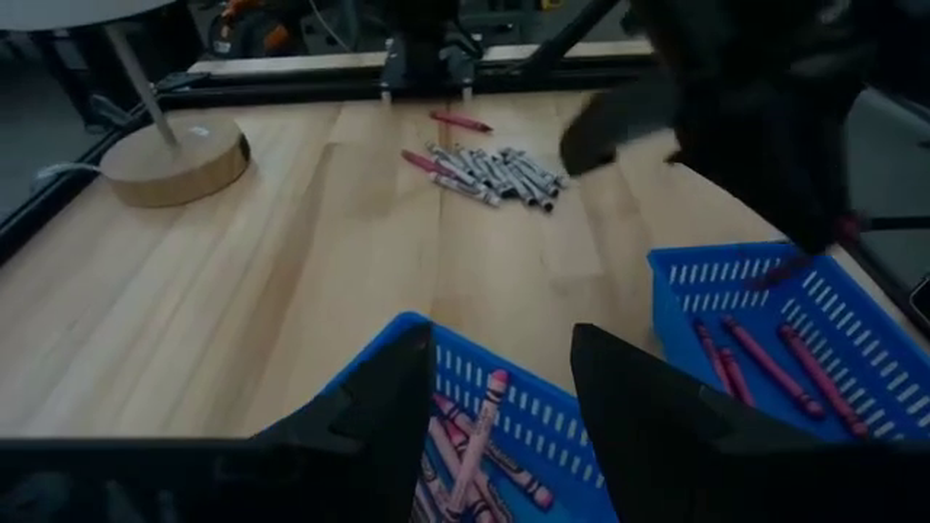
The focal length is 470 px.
- Suppose a hand presses on the camera-view left side of the crayon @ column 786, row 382 and shoves it sideways; will the crayon go toward the gripper or away from the gripper?
= away from the gripper
- Which half of the photo, left or right, would you crop off to get rid of the crayon?
= right
